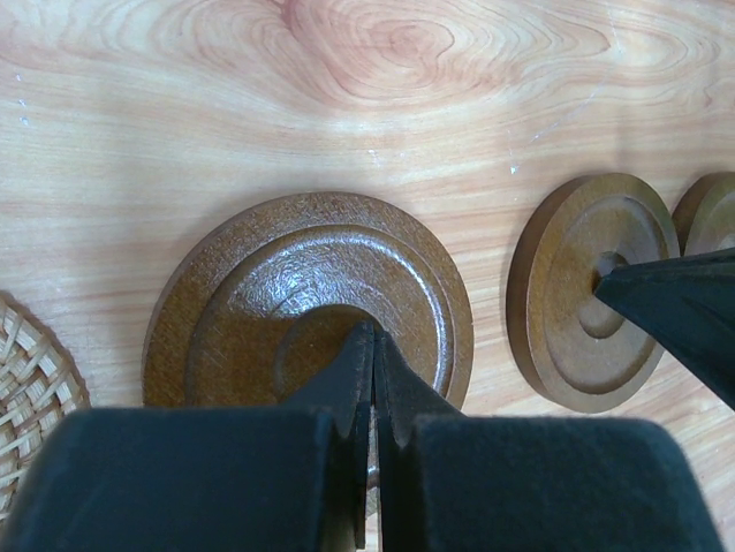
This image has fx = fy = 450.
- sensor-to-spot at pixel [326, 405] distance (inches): 3
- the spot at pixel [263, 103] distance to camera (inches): 5
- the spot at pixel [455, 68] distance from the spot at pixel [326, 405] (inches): 5
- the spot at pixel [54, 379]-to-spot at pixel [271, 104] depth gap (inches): 1
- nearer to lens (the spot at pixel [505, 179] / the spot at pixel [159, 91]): spot at pixel [159, 91]
